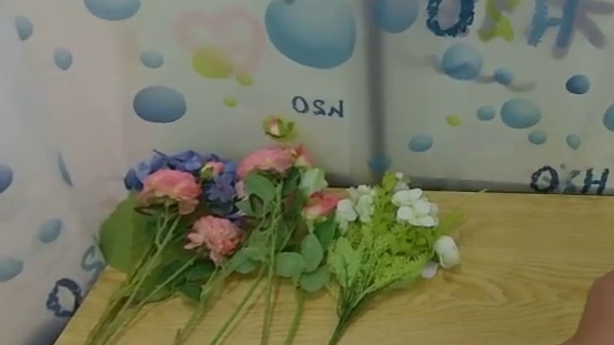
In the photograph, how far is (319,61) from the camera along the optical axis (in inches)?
28.24

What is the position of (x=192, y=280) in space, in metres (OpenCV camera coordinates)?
(-0.134, 0.145, 0.729)

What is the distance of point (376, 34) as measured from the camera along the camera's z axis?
0.662 m

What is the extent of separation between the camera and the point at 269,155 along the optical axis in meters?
0.760

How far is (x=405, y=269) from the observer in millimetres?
655

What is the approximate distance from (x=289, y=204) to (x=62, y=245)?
0.254 m

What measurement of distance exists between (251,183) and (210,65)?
7.54 inches

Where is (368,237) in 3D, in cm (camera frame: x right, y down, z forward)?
(7.7, 9.1, 67.9)

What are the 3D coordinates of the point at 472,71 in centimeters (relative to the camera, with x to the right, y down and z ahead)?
(22.6, -15.4, 69.3)

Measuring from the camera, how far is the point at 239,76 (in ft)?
2.529

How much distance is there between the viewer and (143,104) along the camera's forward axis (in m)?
0.796

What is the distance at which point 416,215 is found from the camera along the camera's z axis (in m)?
0.668

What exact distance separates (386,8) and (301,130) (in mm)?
264

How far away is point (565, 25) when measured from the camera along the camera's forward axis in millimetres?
606

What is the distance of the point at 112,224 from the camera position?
805 millimetres
